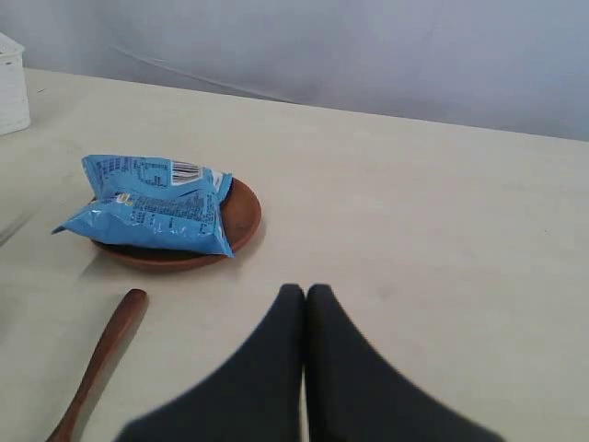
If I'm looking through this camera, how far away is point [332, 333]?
9.0 cm.

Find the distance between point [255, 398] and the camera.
6.5 cm.

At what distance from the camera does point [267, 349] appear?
8.2 cm.

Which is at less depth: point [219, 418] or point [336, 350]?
Point [219, 418].

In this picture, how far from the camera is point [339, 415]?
6.1 cm.

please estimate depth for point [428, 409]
6.4 cm.

